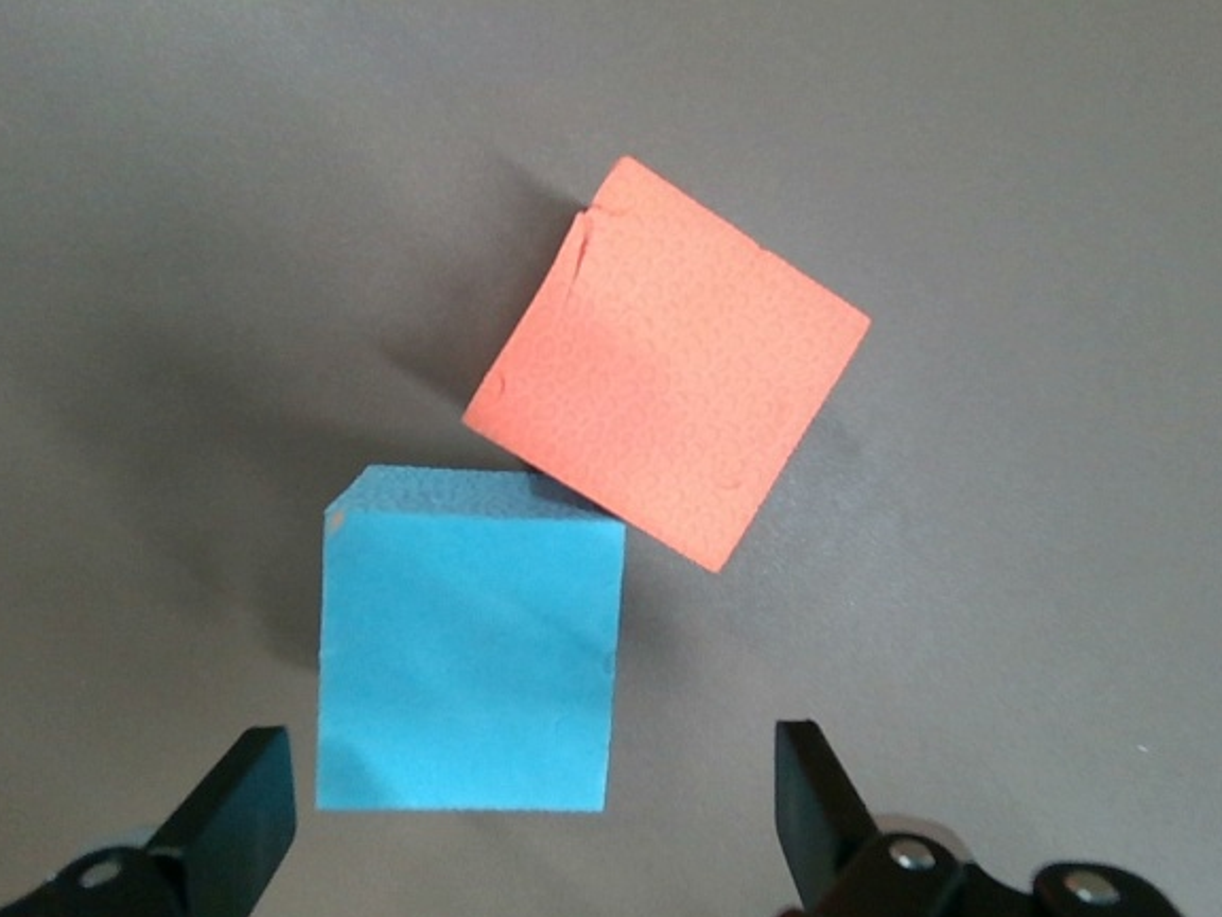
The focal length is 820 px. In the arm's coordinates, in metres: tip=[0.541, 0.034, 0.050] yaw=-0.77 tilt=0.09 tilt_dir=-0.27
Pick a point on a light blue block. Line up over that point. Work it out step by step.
Light blue block: at (469, 639)
Spot straight below the gripper: (536, 737)
Gap right in the image ~ -0.013 m
Gap up in the image ~ 0.021 m
Image right, in the arm's axes = (cos(yaw), sin(yaw)) = (cos(-0.77), sin(-0.77)) = (0.718, -0.696)
Image up, in the arm's axes = (-sin(yaw), cos(yaw)) = (0.696, 0.718)
Move = gap right * image right + gap up * image up = -0.013 * (0.718, -0.696) + 0.021 * (0.696, 0.718) = (0.005, 0.024) m
Target = tip + move = (0.541, 0.034) + (0.005, 0.024) = (0.546, 0.058) m
Distance to move = sqrt(0.005**2 + 0.024**2) = 0.025 m
Already lined up (within 0.02 m)? 0.025 >= 0.02, so no
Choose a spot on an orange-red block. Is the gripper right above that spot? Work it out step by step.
Orange-red block: at (669, 359)
Spot straight below the gripper: (536, 737)
Gap right in the image ~ 0.027 m
Gap up in the image ~ 0.075 m
Image right, in the arm's axes = (cos(yaw), sin(yaw)) = (cos(-0.77), sin(-0.77)) = (0.718, -0.696)
Image up, in the arm's axes = (-sin(yaw), cos(yaw)) = (0.696, 0.718)
Move = gap right * image right + gap up * image up = 0.027 * (0.718, -0.696) + 0.075 * (0.696, 0.718) = (0.072, 0.035) m
Target = tip + move = (0.541, 0.034) + (0.072, 0.035) = (0.613, 0.069) m
Distance to move = sqrt(0.072**2 + 0.035**2) = 0.080 m
Lined up (within 0.02 m)? 0.080 >= 0.02, so no
